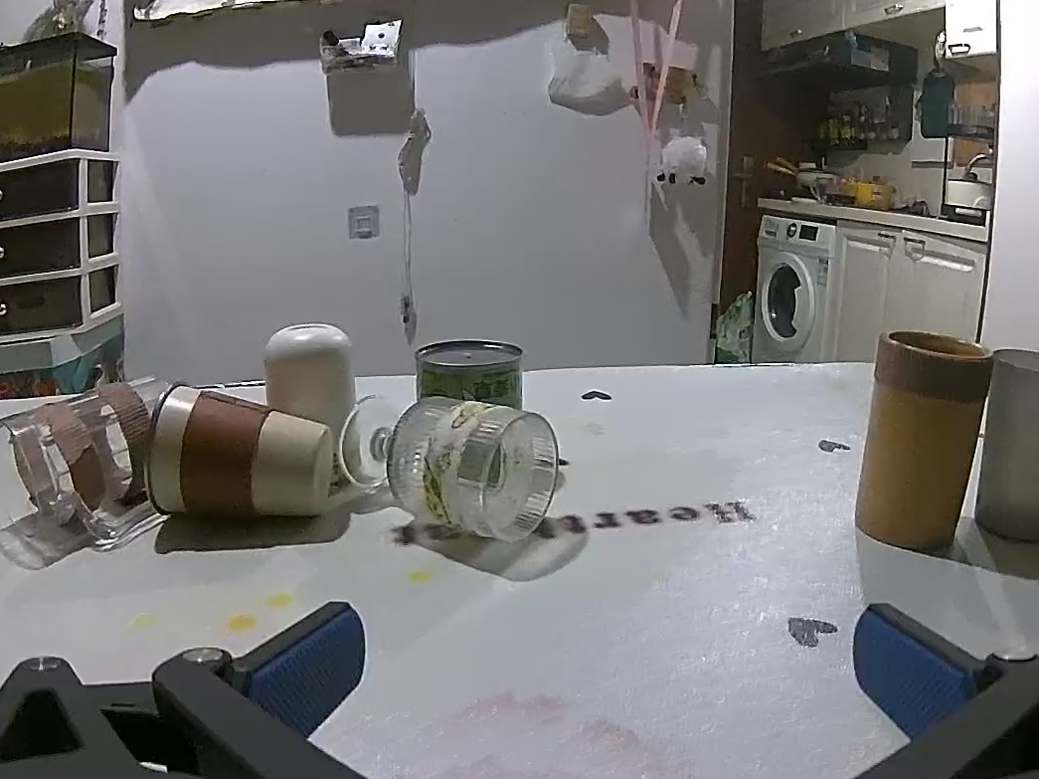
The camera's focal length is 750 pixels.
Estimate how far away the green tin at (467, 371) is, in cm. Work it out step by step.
Actual size ≈ 7.1 cm
Opposite edges: (414, 366), (522, 377)
Size in pixels = √((522 − 414)² + (377 − 366)²) = 109 px
Distance from the camera = focal length × actual size / size in pixels = 750 × 7.1 / 109 = 48.9 cm
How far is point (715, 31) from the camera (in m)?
1.246
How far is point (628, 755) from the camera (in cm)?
25.7
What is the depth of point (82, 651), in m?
0.275
